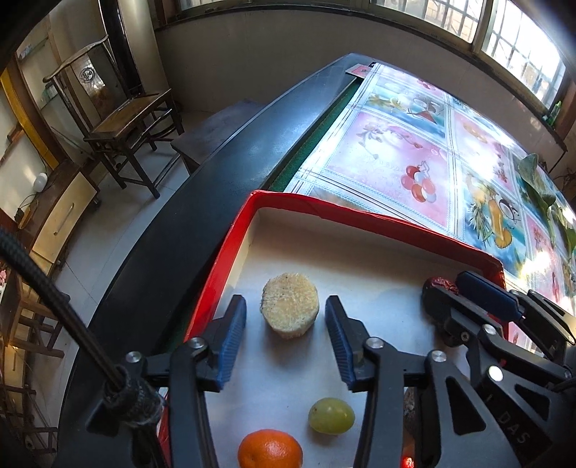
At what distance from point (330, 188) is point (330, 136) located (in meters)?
0.071

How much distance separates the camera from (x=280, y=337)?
116 mm

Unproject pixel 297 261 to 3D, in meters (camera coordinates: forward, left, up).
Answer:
(0.136, -0.007, -0.011)

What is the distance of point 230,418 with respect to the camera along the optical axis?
9.3 centimetres

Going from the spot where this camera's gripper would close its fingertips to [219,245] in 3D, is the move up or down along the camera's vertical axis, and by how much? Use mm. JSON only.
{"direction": "up", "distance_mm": 33}

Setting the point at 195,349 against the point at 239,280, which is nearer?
the point at 195,349

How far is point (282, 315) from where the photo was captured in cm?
10.2

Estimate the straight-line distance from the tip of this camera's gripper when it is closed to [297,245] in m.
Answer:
0.035

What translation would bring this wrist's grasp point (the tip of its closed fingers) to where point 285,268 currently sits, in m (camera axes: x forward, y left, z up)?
(0.004, 0.000, 0.019)

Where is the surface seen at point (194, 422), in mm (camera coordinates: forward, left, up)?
(42, 25, -49)

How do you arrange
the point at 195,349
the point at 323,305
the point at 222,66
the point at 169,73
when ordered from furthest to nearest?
the point at 169,73
the point at 222,66
the point at 323,305
the point at 195,349

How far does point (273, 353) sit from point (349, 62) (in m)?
0.473

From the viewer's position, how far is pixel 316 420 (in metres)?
0.082

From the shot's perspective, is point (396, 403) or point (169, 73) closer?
point (396, 403)

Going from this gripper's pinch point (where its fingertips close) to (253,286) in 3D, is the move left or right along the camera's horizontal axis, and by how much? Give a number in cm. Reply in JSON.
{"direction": "left", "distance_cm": 1.9}

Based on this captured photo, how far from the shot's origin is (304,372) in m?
0.107

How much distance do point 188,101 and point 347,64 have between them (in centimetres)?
150.1

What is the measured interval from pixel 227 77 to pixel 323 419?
154.1cm

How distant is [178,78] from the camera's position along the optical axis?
1.116 meters

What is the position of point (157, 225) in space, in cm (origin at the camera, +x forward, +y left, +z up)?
(14.9, 9.8, 1.3)

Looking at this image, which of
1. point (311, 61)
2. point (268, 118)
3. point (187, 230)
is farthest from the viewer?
point (311, 61)

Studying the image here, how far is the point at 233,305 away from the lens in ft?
0.346

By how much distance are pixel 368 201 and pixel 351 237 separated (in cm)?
4.6

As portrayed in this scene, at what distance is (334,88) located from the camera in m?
0.246

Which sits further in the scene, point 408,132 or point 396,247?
point 408,132

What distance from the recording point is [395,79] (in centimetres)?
27.0

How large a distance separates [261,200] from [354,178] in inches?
3.46
